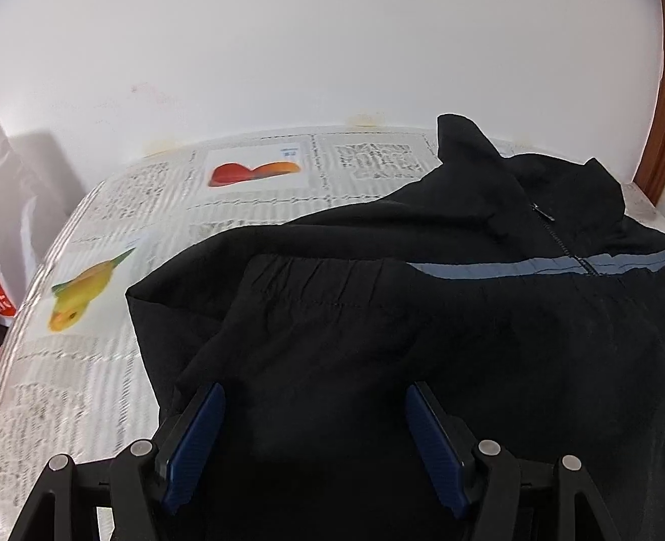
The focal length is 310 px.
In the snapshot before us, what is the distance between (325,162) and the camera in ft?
0.883

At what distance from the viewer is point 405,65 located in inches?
11.13

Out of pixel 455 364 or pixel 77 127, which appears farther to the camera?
pixel 77 127

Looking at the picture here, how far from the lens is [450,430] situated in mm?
75

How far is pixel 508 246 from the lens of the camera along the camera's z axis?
164 mm

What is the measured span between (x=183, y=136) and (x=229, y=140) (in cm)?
5.8

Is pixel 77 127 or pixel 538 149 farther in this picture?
pixel 538 149

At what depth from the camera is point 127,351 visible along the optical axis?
132mm

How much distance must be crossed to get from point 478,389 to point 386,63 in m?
0.324

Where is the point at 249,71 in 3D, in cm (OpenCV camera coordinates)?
(-8.2, -21.2, 26.8)

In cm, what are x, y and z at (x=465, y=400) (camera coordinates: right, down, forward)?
(5.4, 5.0, 10.7)

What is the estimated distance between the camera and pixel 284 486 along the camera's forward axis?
0.083m

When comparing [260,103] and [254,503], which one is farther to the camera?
[260,103]

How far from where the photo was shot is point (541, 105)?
314mm

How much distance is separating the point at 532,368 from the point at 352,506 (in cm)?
9.6

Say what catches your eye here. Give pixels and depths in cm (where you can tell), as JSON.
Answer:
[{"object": "worktop", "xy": [83, 369], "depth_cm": 12.0}, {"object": "black jacket", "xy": [421, 318]}]

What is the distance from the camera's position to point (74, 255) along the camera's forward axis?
0.185 metres

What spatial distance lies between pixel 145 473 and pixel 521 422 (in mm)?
133
